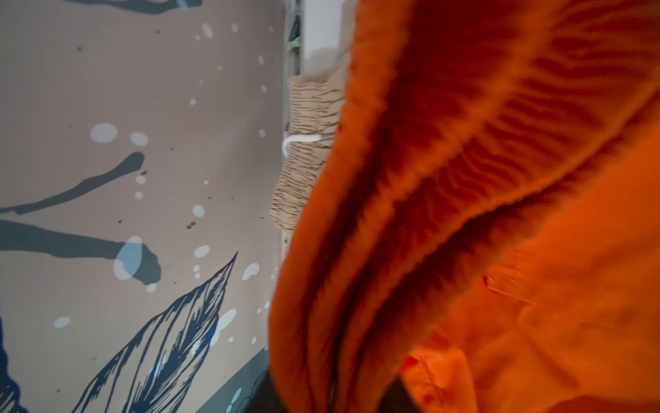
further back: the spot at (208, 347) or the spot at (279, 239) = the spot at (279, 239)
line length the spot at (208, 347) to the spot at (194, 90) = 24.4 centimetres
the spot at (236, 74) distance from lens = 25.0 centimetres
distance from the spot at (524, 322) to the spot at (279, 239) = 27.6 centimetres
